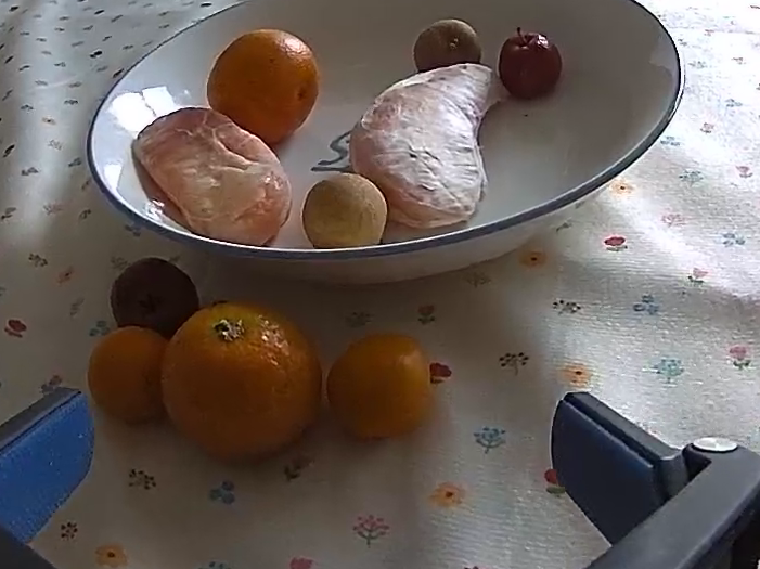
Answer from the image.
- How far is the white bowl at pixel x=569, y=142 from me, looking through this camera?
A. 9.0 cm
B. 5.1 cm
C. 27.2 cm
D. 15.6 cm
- C
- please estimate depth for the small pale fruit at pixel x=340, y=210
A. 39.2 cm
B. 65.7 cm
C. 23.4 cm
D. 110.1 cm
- C
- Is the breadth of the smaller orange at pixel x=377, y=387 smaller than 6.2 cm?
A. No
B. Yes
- B
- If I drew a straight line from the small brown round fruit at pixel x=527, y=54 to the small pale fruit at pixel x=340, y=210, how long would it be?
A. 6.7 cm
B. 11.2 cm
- B
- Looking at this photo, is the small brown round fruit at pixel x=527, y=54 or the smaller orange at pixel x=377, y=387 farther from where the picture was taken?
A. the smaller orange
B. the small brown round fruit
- B
